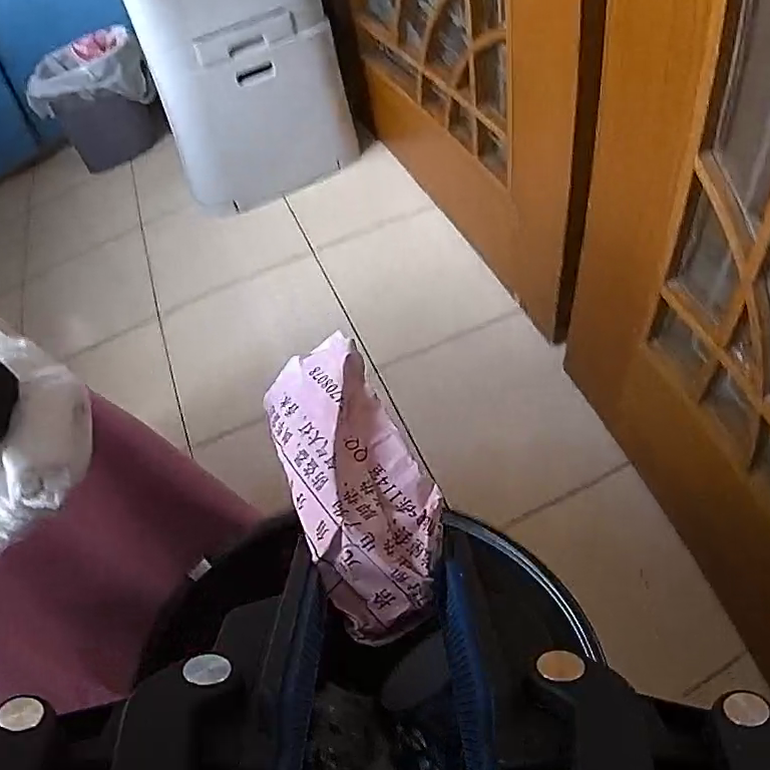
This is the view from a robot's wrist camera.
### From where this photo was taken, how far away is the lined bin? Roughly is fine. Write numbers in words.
One hundred nineteen centimetres

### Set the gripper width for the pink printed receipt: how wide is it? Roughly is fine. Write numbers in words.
Three centimetres

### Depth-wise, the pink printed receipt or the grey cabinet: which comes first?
The pink printed receipt

